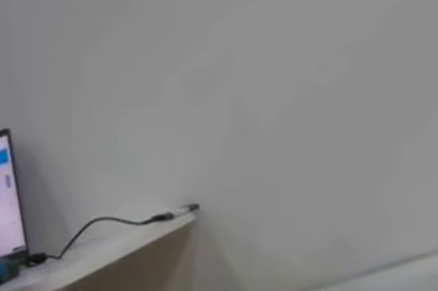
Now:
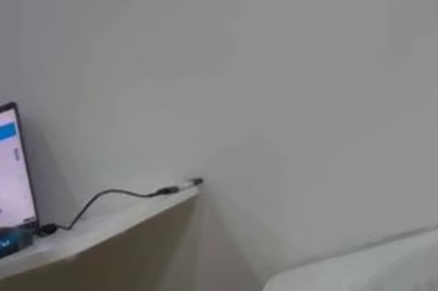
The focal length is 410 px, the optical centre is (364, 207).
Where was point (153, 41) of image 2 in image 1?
[149, 66]
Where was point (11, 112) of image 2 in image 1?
[4, 139]
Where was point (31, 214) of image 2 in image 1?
[21, 243]
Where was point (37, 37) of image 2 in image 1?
[33, 64]
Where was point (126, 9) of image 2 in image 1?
[122, 35]
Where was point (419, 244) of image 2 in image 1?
[422, 270]
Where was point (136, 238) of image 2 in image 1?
[129, 266]
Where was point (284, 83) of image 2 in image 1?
[281, 107]
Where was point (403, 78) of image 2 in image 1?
[403, 101]
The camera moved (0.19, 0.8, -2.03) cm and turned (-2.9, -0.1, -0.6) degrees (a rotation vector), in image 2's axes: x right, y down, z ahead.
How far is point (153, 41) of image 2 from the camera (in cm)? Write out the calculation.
In image 1: (149, 66)
Lens distortion: small
With the camera's turn undone = (149, 66) rotated by (2.9, 0.1, 0.6) degrees = (147, 40)
Parallax in x = 147 - 153 = -6 px, too small to triangulate
Depth by eye ≈ 72.8 cm
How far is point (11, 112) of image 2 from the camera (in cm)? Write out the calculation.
In image 1: (4, 139)
Lens distortion: too large to triangulate
Depth by eye ≈ 77.4 cm
